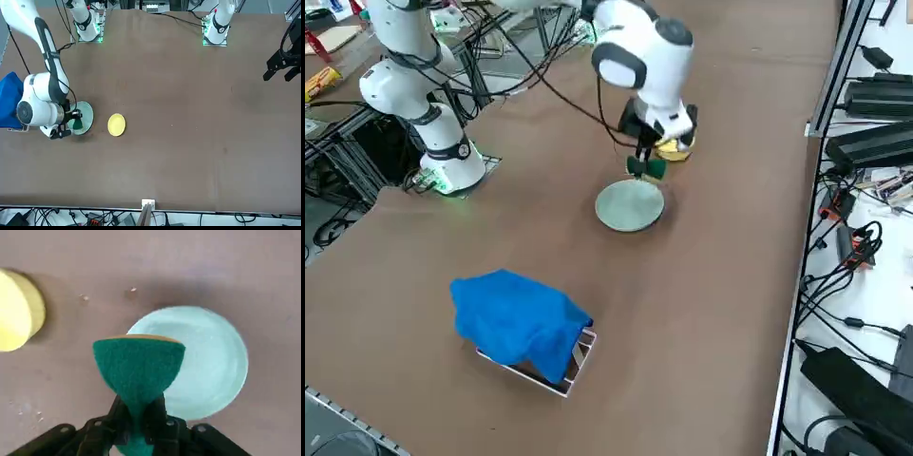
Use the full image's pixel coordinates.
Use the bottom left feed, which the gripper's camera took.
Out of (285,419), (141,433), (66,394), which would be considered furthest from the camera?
(66,394)

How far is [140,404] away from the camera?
4.92 inches

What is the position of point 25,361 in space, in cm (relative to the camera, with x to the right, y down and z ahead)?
(-22.2, 2.9, 31.8)

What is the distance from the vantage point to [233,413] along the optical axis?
29.6 cm

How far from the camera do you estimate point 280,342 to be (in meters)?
0.243

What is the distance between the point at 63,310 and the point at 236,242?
24.8 centimetres

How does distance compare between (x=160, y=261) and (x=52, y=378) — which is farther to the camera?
(x=52, y=378)

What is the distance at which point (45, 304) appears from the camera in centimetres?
27.3

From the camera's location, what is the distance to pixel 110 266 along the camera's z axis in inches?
9.36

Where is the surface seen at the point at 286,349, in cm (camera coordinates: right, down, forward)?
(18.3, 0.6, 24.5)

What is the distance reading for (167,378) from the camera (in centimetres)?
12.6

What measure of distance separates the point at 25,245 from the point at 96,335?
0.151m

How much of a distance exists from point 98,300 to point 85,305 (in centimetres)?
2.2

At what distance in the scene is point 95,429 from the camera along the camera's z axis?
9.5 centimetres

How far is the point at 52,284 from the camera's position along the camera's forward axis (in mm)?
259

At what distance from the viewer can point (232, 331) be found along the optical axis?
0.233m

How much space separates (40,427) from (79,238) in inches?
14.60

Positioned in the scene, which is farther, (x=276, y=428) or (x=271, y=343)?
(x=276, y=428)

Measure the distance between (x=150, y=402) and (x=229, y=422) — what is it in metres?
0.239

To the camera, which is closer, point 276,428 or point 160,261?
point 160,261

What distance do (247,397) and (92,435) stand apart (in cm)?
26.4

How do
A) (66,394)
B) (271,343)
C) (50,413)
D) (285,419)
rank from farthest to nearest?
(50,413)
(66,394)
(285,419)
(271,343)

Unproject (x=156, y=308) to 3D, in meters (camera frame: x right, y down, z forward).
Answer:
(0.007, -0.050, 0.250)
